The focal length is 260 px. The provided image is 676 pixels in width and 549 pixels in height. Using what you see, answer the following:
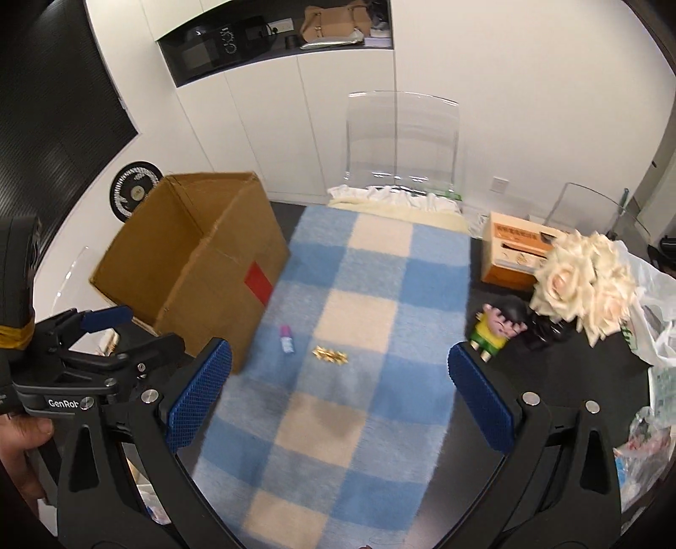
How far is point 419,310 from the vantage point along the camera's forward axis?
17.98 inches

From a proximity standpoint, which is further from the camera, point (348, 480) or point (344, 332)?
point (344, 332)

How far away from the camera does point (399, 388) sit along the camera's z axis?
389mm

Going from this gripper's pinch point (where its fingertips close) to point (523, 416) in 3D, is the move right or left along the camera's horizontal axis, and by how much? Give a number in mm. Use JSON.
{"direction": "right", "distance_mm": 59}

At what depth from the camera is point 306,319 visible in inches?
18.73

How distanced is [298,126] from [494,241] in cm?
114.8

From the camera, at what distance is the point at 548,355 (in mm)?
362

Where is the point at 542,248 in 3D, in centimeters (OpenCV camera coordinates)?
(41.5, -3.7, 41.2)

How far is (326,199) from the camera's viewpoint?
1646 mm

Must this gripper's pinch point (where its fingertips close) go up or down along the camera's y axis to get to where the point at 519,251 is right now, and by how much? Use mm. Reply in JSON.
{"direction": "up", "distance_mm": 67}

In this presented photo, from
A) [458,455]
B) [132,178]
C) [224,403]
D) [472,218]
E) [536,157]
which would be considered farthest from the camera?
[472,218]

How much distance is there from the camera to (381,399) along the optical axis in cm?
38.3

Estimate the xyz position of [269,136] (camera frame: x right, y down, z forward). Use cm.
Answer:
(-39.0, -73.9, 130.2)

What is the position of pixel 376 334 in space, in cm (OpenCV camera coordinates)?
(6.6, 11.8, 44.5)

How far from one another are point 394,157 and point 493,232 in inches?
33.39

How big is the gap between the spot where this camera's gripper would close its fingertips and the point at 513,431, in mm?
92

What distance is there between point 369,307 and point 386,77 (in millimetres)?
962

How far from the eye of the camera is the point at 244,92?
1067mm

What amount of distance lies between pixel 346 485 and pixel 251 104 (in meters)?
1.54

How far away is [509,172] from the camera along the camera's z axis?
1.04 metres

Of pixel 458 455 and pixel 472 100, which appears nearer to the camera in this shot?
pixel 458 455

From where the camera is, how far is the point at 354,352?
433 mm

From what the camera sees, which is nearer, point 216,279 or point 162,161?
point 216,279

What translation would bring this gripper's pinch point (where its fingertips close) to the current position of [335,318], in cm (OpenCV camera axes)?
(-0.8, 5.7, 34.2)

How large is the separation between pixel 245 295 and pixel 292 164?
1.24 m

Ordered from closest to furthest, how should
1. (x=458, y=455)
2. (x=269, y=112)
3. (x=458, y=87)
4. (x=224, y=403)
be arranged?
(x=458, y=455) < (x=224, y=403) < (x=458, y=87) < (x=269, y=112)

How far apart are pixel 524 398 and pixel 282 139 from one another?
1499 millimetres
